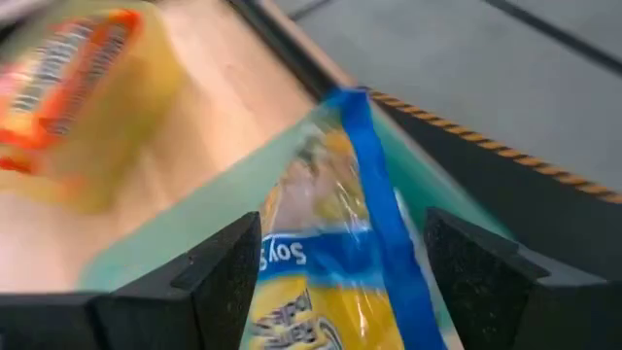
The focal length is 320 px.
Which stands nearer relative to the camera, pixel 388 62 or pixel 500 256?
pixel 500 256

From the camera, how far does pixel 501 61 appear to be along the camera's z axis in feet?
4.05

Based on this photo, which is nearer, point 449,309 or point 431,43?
point 449,309

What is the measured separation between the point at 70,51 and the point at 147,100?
0.223ft

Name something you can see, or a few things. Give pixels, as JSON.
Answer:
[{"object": "blue-and-yellow Soy Sauce packet", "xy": [330, 224]}]

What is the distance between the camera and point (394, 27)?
145.4 cm

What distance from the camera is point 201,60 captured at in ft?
1.13

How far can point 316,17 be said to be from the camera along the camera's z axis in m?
1.60

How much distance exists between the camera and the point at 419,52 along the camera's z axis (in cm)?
134.8

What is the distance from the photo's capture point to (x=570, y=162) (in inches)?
39.39

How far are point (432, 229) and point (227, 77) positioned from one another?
11.05 inches

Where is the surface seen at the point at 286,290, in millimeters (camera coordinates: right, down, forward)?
(-11, 53, 146)

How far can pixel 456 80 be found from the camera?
123.9 centimetres

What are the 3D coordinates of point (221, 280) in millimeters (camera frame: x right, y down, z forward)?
(-20, 24, 71)

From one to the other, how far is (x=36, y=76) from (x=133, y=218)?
0.398 feet

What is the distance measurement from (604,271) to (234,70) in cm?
32.6

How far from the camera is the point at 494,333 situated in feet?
0.23

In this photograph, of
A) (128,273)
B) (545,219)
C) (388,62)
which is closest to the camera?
(545,219)
